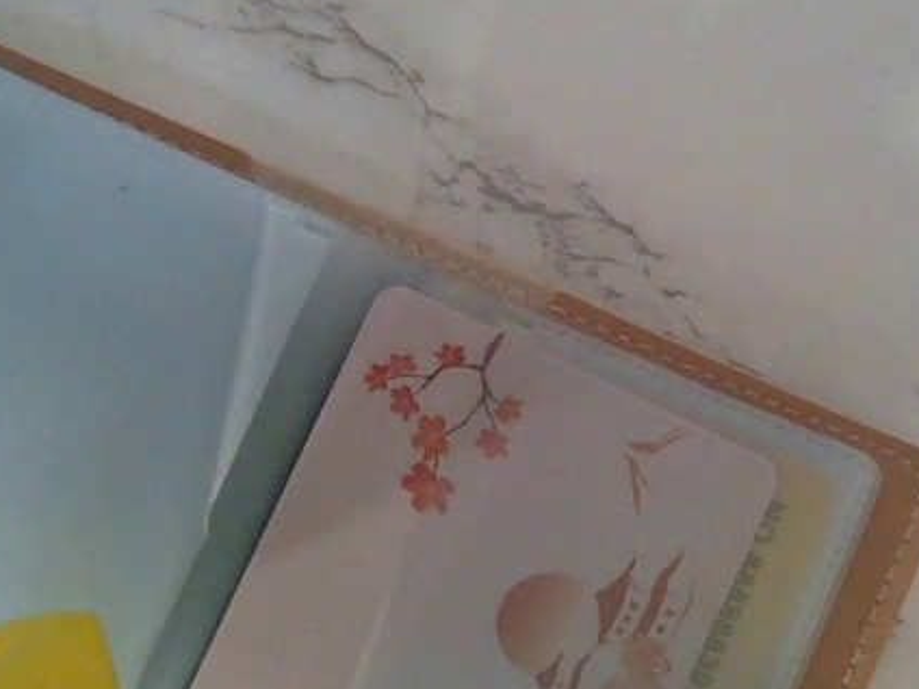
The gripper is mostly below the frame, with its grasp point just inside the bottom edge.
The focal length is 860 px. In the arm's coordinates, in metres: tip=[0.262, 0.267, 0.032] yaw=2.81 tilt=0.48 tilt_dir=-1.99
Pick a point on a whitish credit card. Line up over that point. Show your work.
Whitish credit card: at (553, 607)
Going straight down, the gripper lands at: (530, 635)
Error right in the image ≈ 0.003 m
Error up in the image ≈ 0.003 m
Image right, in the arm's axes = (cos(yaw), sin(yaw)) = (cos(2.81), sin(2.81)) = (-0.946, 0.326)
Image up, in the arm's axes = (-sin(yaw), cos(yaw)) = (-0.326, -0.946)
Move = error right · image right + error up · image up = 0.003 · (-0.946, 0.326) + 0.003 · (-0.326, -0.946) = (-0.004, -0.002) m
Target = tip + move = (0.262, 0.267) + (-0.004, -0.002) = (0.258, 0.265) m
Length of the move = √((-0.004)² + (-0.002)²) = 0.004 m
Lined up to begin with (within 0.02 m)? 0.004 < 0.02, so yes
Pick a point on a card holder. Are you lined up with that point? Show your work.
Card holder: at (855, 523)
Going straight down, the gripper lands at: (530, 635)
Error right in the image ≈ 0.044 m
Error up in the image ≈ 0.012 m
Image right, in the arm's axes = (cos(yaw), sin(yaw)) = (cos(2.81), sin(2.81)) = (-0.946, 0.326)
Image up, in the arm's axes = (-sin(yaw), cos(yaw)) = (-0.326, -0.946)
Move = error right · image right + error up · image up = 0.044 · (-0.946, 0.326) + 0.012 · (-0.326, -0.946) = (-0.046, 0.003) m
Target = tip + move = (0.262, 0.267) + (-0.046, 0.003) = (0.216, 0.270) m
Length of the move = √((-0.046)² + 0.003²) = 0.046 m
Lined up (within 0.02 m)? 0.046 ≥ 0.02, so no
